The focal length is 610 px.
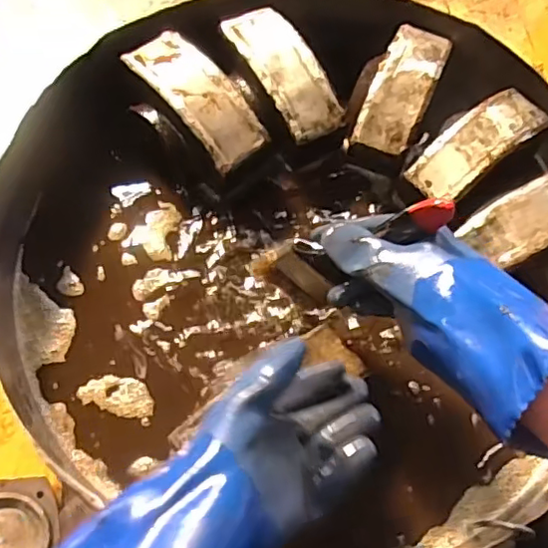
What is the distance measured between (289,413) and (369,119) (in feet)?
1.079

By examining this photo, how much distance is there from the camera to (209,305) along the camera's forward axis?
23.45 inches

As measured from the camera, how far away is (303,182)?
0.659m

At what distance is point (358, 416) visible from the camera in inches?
18.00

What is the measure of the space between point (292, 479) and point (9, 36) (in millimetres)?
1157

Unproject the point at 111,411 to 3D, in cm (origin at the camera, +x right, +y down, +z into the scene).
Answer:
(-14.6, 12.4, 55.1)

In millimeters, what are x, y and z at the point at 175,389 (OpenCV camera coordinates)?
(-90, 106, 560)

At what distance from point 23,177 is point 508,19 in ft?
3.540

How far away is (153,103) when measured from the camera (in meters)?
0.631

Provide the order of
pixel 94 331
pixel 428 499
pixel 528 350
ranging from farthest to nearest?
pixel 94 331
pixel 428 499
pixel 528 350

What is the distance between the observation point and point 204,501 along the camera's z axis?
12.86 inches

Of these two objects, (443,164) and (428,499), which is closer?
(428,499)

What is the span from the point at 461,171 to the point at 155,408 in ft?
1.204

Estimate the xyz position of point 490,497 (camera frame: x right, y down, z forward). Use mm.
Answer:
(193, 199, 527)

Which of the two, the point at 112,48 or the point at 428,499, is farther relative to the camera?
the point at 112,48

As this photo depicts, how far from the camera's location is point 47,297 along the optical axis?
0.600 meters

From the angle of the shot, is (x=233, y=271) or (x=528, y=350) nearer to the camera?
(x=528, y=350)

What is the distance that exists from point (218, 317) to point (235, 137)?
176mm

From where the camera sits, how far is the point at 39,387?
560mm

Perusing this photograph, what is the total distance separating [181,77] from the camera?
2.015ft

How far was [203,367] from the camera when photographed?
0.570 meters

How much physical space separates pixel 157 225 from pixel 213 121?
11.9 centimetres

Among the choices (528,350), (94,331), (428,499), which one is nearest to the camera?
(528,350)
